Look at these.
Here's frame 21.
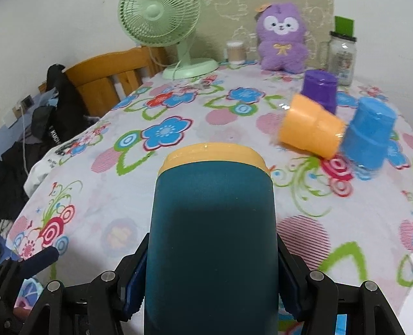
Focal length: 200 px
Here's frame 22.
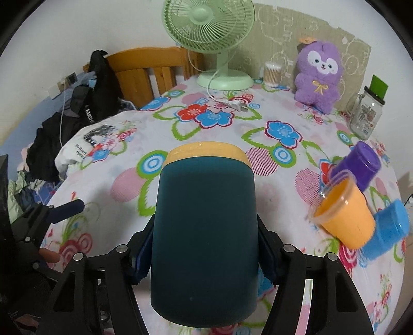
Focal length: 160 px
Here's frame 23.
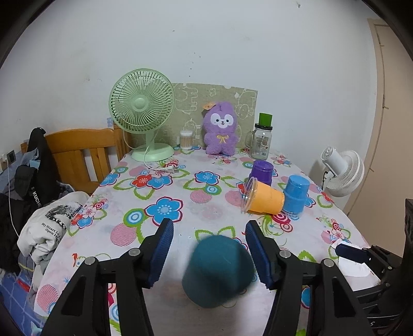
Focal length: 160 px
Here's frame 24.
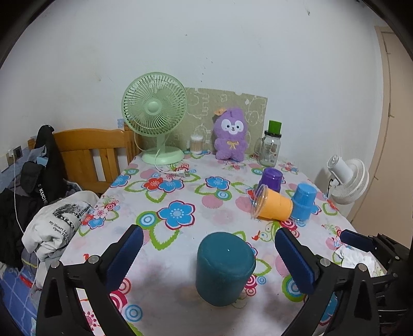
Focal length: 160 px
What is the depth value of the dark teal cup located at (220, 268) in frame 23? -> about 10.8 cm
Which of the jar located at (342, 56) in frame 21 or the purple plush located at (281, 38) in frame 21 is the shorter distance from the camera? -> the jar
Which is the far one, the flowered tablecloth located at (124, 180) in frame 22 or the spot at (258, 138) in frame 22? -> the spot at (258, 138) in frame 22
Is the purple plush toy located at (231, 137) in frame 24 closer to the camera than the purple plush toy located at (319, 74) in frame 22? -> no
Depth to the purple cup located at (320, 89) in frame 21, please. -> about 22.8 cm
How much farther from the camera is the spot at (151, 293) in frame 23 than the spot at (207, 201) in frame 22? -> 9.3 cm
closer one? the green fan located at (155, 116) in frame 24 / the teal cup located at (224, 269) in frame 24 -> the teal cup
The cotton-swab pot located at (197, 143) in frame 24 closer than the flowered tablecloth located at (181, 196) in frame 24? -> no
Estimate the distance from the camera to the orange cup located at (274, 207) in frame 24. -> about 31.3 cm
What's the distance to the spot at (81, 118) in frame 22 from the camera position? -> about 60.3 cm
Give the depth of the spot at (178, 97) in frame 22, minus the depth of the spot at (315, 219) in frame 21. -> 20.4 cm
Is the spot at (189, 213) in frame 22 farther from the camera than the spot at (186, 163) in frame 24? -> no
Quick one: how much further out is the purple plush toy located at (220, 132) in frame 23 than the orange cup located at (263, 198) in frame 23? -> about 29.1 cm
